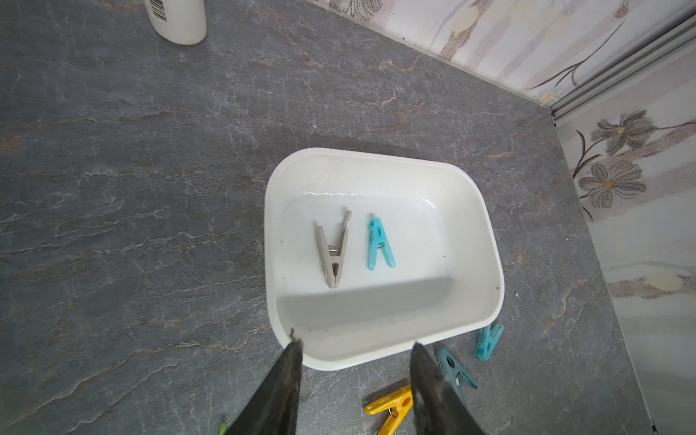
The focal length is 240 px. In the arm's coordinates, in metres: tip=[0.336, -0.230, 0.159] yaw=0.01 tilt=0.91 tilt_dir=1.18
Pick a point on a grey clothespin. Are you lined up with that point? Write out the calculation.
Grey clothespin: at (334, 255)
Spot straight below the gripper: (281, 327)
Error right in the image ≈ 0.044 m
Error up in the image ≈ 0.064 m
Image right, in the arm's axes = (cos(yaw), sin(yaw)) = (cos(0.01), sin(0.01)) = (1.000, 0.010)
Image up, in the arm's axes = (-sin(yaw), cos(yaw)) = (-0.010, 1.000)
Move = error right × image right + error up × image up = 0.044 × (1.000, 0.010) + 0.064 × (-0.010, 1.000) = (0.043, 0.064) m
New position = tip + move = (0.336, -0.230) + (0.043, 0.064) = (0.379, -0.166) m
Length of the move = √(0.043² + 0.064²) = 0.077 m
Lined up (within 0.02 m)? 0.077 ≥ 0.02, so no
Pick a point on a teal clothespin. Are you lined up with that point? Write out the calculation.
Teal clothespin: at (379, 245)
Spot straight below the gripper: (281, 327)
Error right in the image ≈ 0.099 m
Error up in the image ≈ 0.078 m
Image right, in the arm's axes = (cos(yaw), sin(yaw)) = (cos(0.01), sin(0.01)) = (1.000, 0.010)
Image up, in the arm's axes = (-sin(yaw), cos(yaw)) = (-0.010, 1.000)
Move = error right × image right + error up × image up = 0.099 × (1.000, 0.010) + 0.078 × (-0.010, 1.000) = (0.098, 0.079) m
New position = tip + move = (0.336, -0.230) + (0.098, 0.079) = (0.434, -0.151) m
Length of the move = √(0.098² + 0.079²) = 0.126 m
Lined up (within 0.02 m)? 0.126 ≥ 0.02, so no
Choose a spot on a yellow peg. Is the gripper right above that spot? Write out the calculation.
Yellow peg: at (392, 408)
Spot straight below the gripper: (281, 327)
Error right in the image ≈ 0.109 m
Error up in the image ≈ -0.071 m
Image right, in the arm's axes = (cos(yaw), sin(yaw)) = (cos(0.01), sin(0.01)) = (1.000, 0.010)
Image up, in the arm's axes = (-sin(yaw), cos(yaw)) = (-0.010, 1.000)
Move = error right × image right + error up × image up = 0.109 × (1.000, 0.010) + (-0.071) × (-0.010, 1.000) = (0.110, -0.070) m
New position = tip + move = (0.336, -0.230) + (0.110, -0.070) = (0.446, -0.300) m
Length of the move = √(0.110² + (-0.070)²) = 0.130 m
Lined up (within 0.02 m)? 0.130 ≥ 0.02, so no
